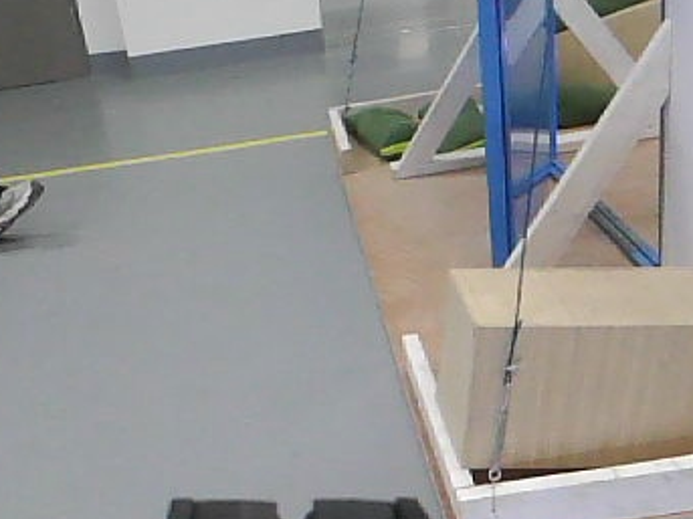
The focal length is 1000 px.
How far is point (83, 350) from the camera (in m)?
2.31
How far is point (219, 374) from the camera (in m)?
2.10
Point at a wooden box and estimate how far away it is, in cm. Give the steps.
Pixel: (645, 362)
Opposite edges: (624, 269), (624, 461)
Size in pixels = 461 - 269 = 192 px
True size ≈ 30.0 cm
Distance from the camera = focal length * true size / size in pixels = 1000 * 30.0 / 192 = 156.2 cm
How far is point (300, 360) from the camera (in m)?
2.11
